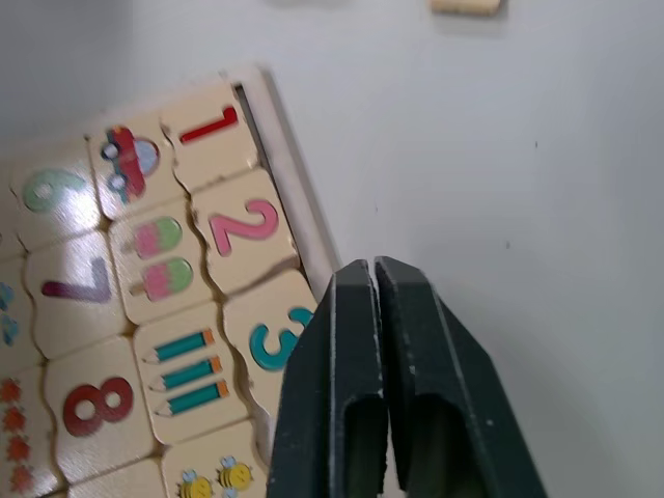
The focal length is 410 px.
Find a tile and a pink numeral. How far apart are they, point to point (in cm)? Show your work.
Tile: at (93, 393), depth ≈ 12.1 cm
Pink numeral: at (222, 225), depth ≈ 13.1 cm
Offset in the image plane ≈ 6.2 cm
Depth offset = 13.1 - 12.1 = 1.0 cm
Straight-line distance = √(offset in the image plane² + depth offset²) = √(6.2² + 1.0²) = 6.3 cm
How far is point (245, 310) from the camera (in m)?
0.125
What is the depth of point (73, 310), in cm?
12.7
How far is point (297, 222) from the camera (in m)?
0.132
